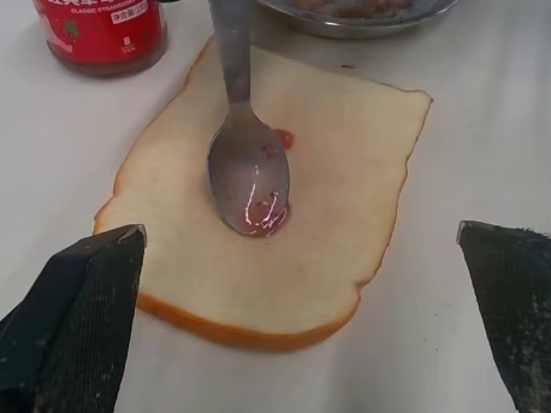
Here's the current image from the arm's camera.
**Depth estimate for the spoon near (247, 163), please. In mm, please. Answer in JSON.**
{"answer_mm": 174}

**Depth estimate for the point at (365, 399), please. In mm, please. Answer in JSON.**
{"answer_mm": 148}

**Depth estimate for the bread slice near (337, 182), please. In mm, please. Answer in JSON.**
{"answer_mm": 185}

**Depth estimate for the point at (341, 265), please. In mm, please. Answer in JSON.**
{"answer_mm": 165}

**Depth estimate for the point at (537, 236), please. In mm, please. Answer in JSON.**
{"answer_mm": 83}

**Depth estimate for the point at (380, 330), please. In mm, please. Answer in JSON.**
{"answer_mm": 161}

